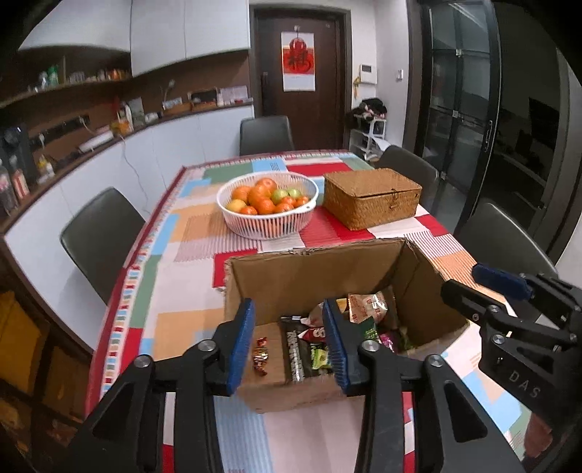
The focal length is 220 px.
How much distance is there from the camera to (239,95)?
1.612m

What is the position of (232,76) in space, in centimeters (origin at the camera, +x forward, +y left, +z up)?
(151.5, 49.1, 151.3)

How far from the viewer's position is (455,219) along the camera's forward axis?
1334 millimetres

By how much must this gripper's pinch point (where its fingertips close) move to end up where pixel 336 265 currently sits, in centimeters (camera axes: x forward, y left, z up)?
(14.1, -5.9, 1.3)

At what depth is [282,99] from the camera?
6.206 ft

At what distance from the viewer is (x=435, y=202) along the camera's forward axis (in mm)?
1528

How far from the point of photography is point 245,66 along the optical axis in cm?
147.4

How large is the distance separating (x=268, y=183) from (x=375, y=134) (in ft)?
5.752

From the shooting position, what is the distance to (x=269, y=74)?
5.588 ft

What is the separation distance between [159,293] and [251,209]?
267mm

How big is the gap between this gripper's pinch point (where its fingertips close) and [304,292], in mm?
168

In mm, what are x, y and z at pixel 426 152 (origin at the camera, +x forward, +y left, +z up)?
(1502, -1159, 797)

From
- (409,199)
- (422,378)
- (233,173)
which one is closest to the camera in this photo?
(422,378)

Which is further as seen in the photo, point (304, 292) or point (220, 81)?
point (220, 81)

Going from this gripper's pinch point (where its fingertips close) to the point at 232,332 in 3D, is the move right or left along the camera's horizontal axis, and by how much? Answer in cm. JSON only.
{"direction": "left", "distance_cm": 2.4}

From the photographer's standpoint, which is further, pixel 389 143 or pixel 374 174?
pixel 389 143

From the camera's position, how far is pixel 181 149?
1.606 m

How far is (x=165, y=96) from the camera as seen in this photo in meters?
1.468

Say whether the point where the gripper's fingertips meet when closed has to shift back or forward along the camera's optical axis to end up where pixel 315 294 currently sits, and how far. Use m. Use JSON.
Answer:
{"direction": "forward", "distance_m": 0.171}

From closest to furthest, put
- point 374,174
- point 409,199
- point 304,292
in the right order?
1. point 304,292
2. point 409,199
3. point 374,174

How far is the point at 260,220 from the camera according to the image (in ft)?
1.513

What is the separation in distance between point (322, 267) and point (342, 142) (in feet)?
7.569

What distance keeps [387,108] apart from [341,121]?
1.803ft

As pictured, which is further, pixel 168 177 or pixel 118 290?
pixel 168 177

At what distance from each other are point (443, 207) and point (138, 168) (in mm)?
2310

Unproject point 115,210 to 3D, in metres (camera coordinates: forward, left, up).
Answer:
(0.664, 0.663, 0.144)

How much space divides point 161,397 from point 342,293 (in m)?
0.278
